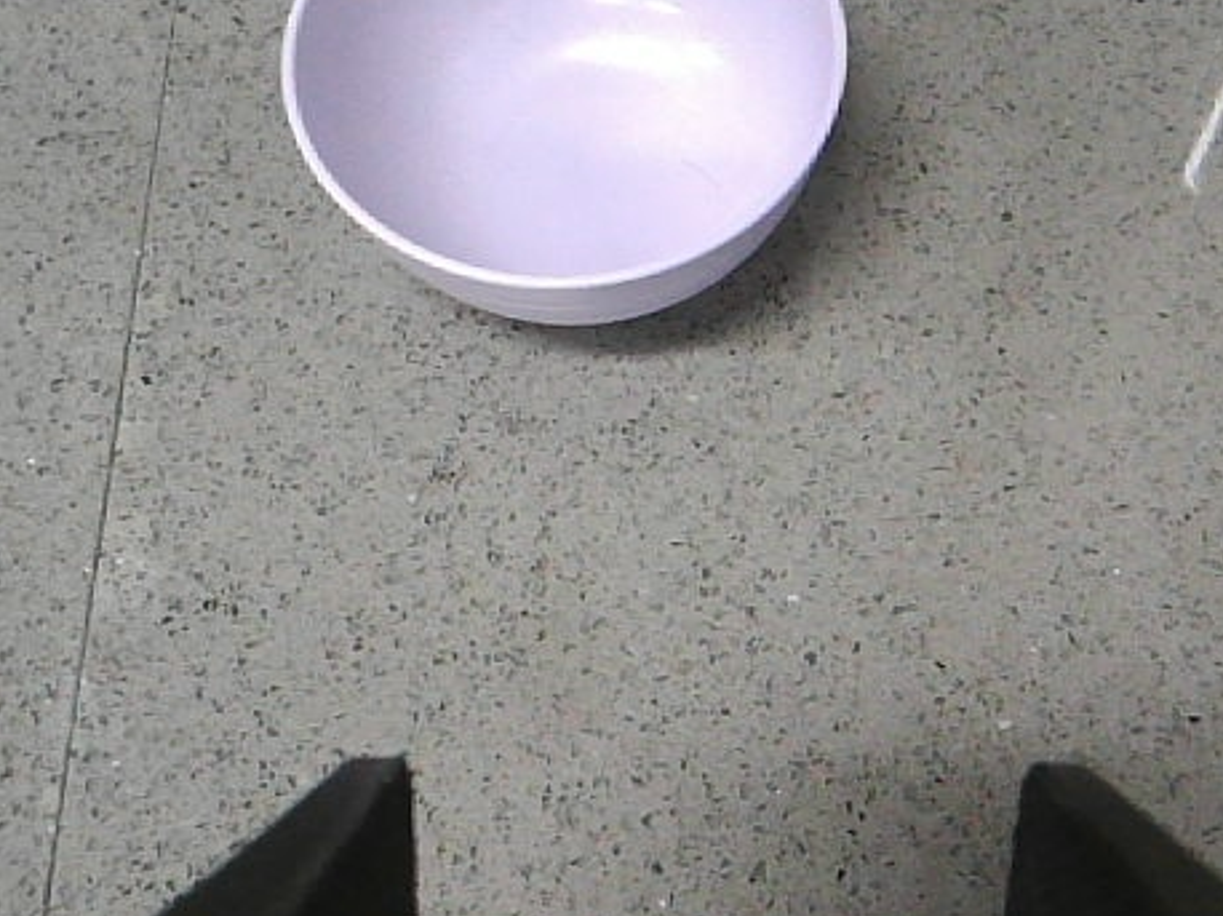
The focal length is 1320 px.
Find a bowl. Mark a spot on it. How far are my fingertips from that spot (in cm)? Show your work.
Where the fingertips would meet: pixel (726, 855), depth ≈ 12.0 cm
Bowl: pixel (567, 102), depth ≈ 36.3 cm
Ahead = object depth - fingertip depth = 36.3 - 12.0 = 24.3 cm
Right of the fingertips ≈ -4.3 cm
Down from the fingertips ≈ -14.7 cm
Total distance = sqrt(ahead^2 + right^2 + down^2) = sqrt(24.3^2 + (-4.3)^2 + (-14.7)^2) = 28.7 cm
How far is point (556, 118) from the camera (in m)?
0.363
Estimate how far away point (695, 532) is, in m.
0.329
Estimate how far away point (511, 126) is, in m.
0.361
